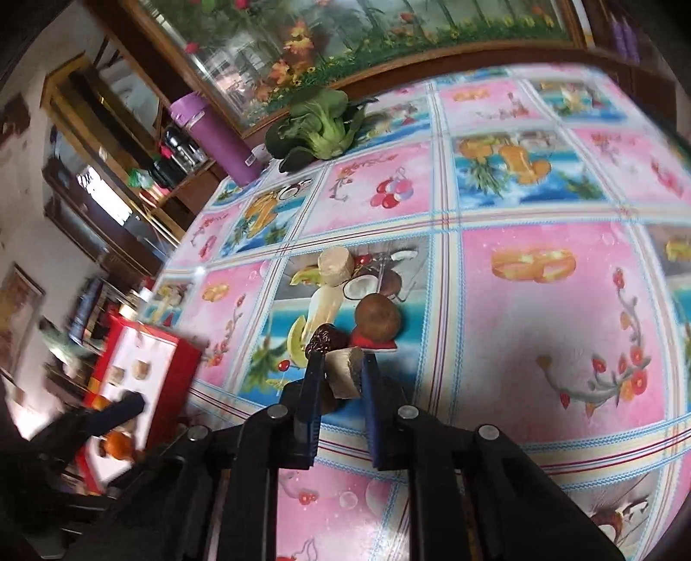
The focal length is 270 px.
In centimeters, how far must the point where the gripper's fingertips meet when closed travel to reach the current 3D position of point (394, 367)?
2.6

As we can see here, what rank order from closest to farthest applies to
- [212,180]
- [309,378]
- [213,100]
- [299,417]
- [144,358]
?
[299,417] → [309,378] → [144,358] → [213,100] → [212,180]

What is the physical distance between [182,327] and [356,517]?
0.269 meters

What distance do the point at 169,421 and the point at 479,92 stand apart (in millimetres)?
522

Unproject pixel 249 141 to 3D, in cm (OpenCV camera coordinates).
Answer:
(-49.6, -80.3, 119.5)

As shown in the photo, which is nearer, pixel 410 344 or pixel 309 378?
pixel 309 378

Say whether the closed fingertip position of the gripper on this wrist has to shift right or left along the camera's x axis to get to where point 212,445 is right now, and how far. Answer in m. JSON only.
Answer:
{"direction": "left", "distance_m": 0.040}

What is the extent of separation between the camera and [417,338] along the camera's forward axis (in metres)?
0.135

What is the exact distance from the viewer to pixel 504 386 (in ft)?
0.326

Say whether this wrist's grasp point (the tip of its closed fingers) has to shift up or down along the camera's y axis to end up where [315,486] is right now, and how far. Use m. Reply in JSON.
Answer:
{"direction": "down", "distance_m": 0.065}

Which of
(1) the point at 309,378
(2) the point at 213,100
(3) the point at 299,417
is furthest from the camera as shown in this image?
(2) the point at 213,100

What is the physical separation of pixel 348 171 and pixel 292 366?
0.219 m

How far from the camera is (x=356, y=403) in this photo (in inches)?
5.15

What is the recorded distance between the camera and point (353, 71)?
86.7cm

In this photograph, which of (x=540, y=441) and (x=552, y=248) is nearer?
(x=540, y=441)

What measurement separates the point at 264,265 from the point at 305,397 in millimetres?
183

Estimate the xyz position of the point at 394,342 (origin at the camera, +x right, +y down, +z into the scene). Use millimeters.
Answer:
(28, 28, 140)

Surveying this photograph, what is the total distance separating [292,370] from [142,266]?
3.838 m

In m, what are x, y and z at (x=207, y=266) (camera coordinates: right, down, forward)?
(-0.179, -0.034, 0.321)

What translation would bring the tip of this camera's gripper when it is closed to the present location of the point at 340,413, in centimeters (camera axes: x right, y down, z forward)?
(-0.2, 2.8, 0.2)

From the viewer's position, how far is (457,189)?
18.1 cm

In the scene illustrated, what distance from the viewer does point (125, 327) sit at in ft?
1.085

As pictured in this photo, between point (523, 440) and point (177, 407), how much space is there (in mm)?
252

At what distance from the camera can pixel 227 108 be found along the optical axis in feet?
3.524

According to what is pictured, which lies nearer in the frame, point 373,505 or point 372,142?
point 373,505

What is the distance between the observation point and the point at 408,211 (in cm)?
19.2

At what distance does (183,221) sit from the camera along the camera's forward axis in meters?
1.826
